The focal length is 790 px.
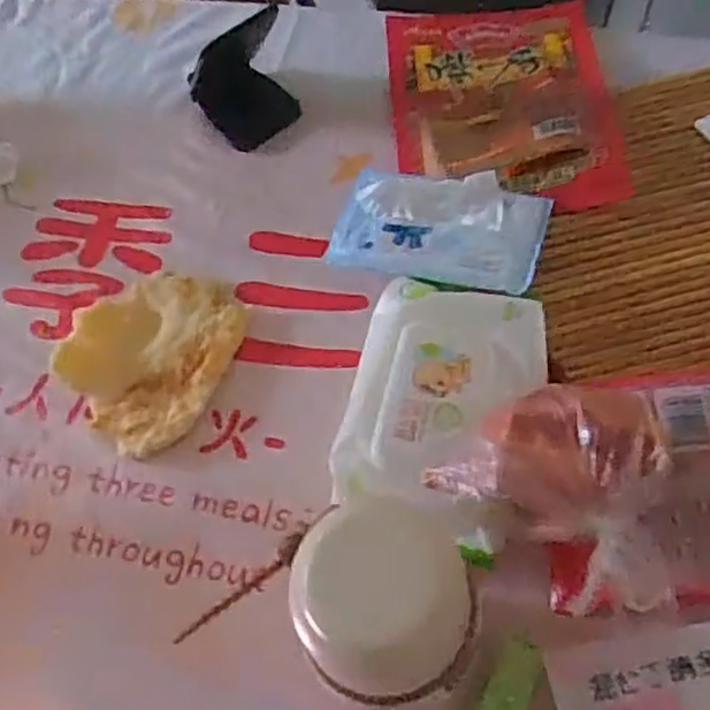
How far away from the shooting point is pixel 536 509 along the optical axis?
409 millimetres

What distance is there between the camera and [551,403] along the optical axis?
426mm

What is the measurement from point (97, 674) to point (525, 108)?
504mm

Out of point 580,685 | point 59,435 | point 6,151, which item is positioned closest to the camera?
point 580,685

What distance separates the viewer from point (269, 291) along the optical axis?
0.60 metres

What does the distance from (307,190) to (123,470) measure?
262mm

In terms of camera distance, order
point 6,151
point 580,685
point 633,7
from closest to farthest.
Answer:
point 580,685, point 6,151, point 633,7

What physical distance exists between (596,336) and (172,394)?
0.29 m

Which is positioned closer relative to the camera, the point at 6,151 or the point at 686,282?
the point at 686,282

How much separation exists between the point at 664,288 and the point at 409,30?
13.31 inches

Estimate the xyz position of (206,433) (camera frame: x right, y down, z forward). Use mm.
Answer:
(-100, 52, 545)

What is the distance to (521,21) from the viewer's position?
0.70 meters

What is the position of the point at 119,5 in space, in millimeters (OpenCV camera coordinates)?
(-225, -336, 751)

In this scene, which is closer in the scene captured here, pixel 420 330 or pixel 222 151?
pixel 420 330

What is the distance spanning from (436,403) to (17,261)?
36.0 centimetres

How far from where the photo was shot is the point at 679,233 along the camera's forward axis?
1.847ft

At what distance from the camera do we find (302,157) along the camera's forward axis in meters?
0.66

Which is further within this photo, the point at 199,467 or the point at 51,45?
the point at 51,45

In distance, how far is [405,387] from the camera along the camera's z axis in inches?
19.19

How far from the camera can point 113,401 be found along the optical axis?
1.810 feet

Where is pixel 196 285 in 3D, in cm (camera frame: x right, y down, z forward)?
(-11.8, -5.2, 59.4)

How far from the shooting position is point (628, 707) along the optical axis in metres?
0.42

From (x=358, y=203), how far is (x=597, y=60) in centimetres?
26.7
